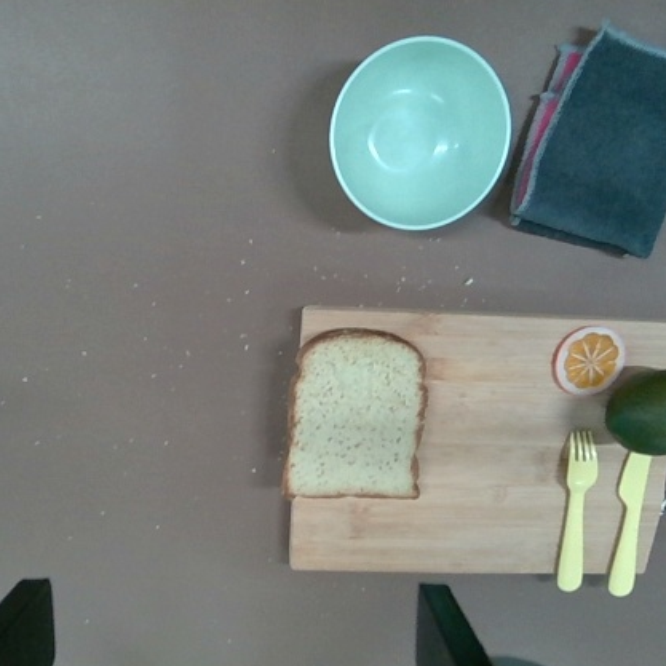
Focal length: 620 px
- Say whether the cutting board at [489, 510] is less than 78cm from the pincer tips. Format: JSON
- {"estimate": true}
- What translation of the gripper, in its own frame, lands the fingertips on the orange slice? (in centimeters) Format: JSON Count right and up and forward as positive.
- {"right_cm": 26.2, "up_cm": 3.7, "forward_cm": 33.3}
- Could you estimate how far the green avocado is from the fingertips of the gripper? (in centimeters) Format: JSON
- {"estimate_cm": 41.4}
